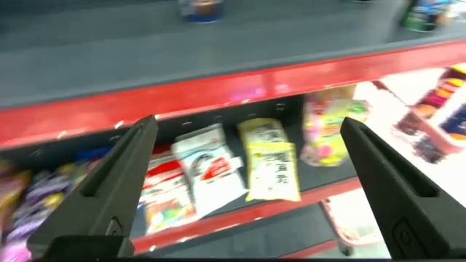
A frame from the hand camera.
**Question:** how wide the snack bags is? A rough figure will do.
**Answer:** 0.13 m wide.

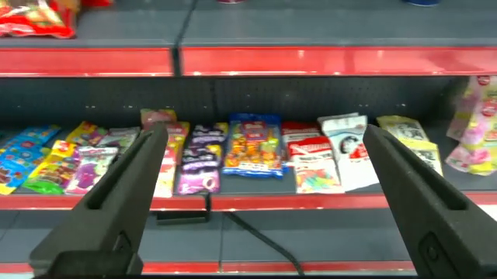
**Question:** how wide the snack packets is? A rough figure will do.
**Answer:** 0.15 m wide.

